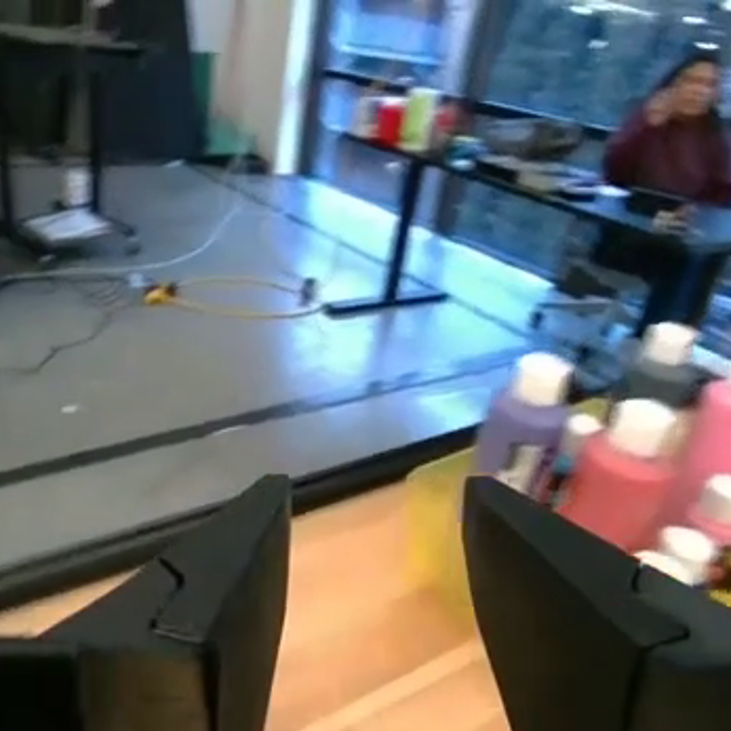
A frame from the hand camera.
- Assuming x increases rightward, does the purple bottle at (527,413) have a smaller x-coordinate than the image's centre pixel?
[A] yes
[B] no
- B
- If the robot was trying to centre the purple bottle at (527,413), did its aim overshoot to the left?
[A] yes
[B] no
- A
